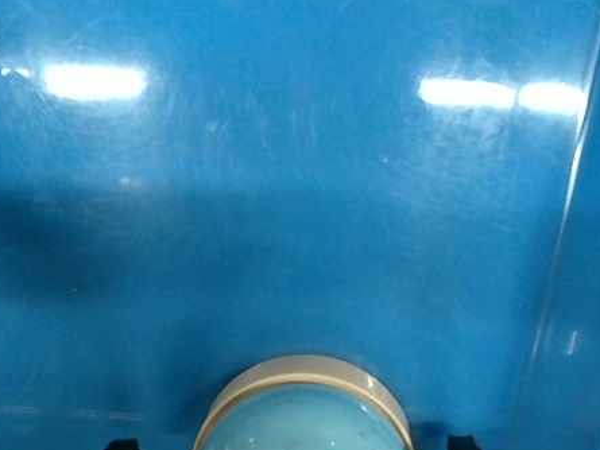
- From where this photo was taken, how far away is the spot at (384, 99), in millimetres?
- Its depth is about 139 millimetres.
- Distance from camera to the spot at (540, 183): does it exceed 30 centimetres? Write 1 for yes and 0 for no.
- 0
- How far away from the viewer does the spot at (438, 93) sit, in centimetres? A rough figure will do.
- Looks like 14 centimetres.
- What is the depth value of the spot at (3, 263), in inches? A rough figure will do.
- Roughly 6 inches from the viewpoint.
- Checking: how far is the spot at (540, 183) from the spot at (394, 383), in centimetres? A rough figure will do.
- Around 7 centimetres, point to point.
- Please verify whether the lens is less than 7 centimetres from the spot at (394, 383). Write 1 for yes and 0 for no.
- 0
